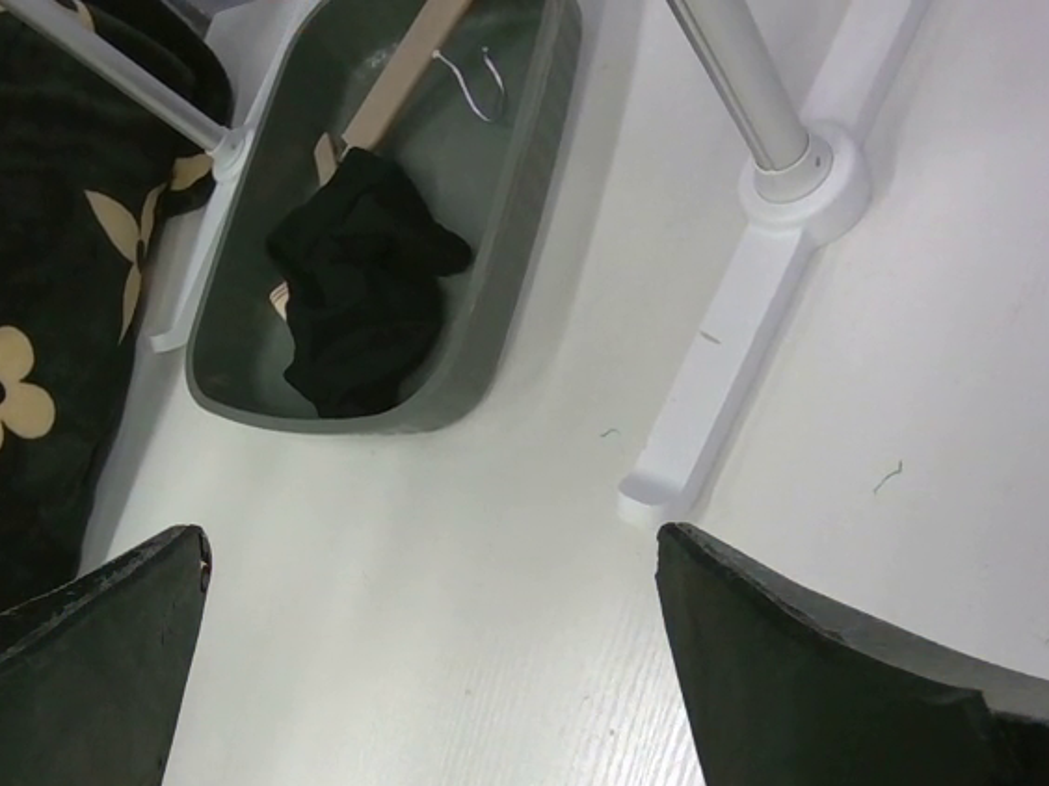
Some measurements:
On the screen, to get to the black fabric at pixel 365,251, which vertical direction does the hook at pixel 441,56 need to take?
a) down
b) up
Answer:
a
Which way does the black fabric at pixel 365,251 need to move, left or right, to be horizontally centred in the photo?
a) left
b) right
Answer:
b
Is the black fabric at pixel 365,251 narrow enough to fit between the fingers when they open to 100 mm?
a) Yes
b) No
Answer:
b
